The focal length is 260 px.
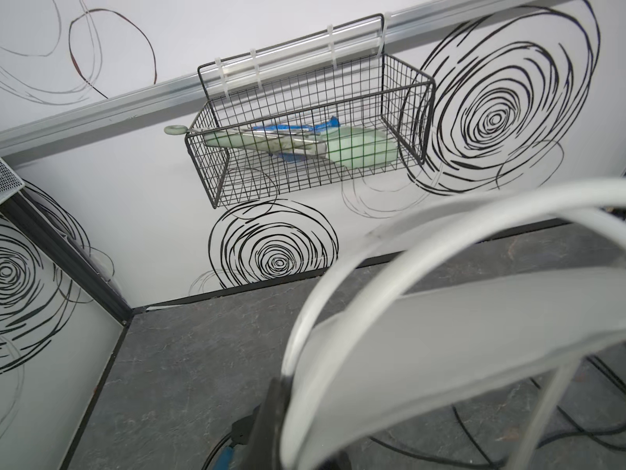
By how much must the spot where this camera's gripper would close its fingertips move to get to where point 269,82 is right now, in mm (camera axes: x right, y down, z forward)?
(-57, -262, 291)

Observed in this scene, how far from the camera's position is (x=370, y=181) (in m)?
0.555

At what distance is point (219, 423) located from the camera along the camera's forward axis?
0.423 meters

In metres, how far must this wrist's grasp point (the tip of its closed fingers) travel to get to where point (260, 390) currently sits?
0.423

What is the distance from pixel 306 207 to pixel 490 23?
398 millimetres

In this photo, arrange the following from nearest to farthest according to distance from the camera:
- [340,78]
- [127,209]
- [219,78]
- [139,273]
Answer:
[219,78], [340,78], [127,209], [139,273]

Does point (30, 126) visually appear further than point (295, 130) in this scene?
Yes

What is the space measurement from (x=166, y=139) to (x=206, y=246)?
24.0 cm

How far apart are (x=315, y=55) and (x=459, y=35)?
226 mm

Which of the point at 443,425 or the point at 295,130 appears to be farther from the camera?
the point at 443,425

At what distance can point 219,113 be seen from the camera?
0.402 m

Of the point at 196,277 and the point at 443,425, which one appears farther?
the point at 196,277

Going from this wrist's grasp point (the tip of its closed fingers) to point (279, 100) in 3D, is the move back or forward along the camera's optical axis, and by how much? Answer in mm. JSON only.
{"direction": "forward", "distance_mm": 318}

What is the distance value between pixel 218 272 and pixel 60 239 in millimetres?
337

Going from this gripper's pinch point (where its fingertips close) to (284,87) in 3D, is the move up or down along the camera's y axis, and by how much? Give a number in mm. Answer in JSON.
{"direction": "up", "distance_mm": 263}

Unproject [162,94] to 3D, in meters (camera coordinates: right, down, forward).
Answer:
(-0.225, -0.196, 0.373)

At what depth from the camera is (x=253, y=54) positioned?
1.162 feet

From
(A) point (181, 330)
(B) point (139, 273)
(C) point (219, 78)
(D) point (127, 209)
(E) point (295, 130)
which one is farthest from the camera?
(B) point (139, 273)

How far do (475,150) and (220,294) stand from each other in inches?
25.08

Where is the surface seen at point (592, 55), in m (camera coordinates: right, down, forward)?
(0.441, -0.267, 0.462)

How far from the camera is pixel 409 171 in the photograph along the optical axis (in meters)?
0.550

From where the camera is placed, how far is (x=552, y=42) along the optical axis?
17.45 inches

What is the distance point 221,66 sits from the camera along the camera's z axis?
0.357m

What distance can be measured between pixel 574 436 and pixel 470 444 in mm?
125

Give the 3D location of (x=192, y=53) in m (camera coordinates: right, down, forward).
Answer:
(-0.180, -0.251, 0.376)

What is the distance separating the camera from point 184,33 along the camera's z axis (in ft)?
1.187

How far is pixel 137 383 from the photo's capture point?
49.2cm
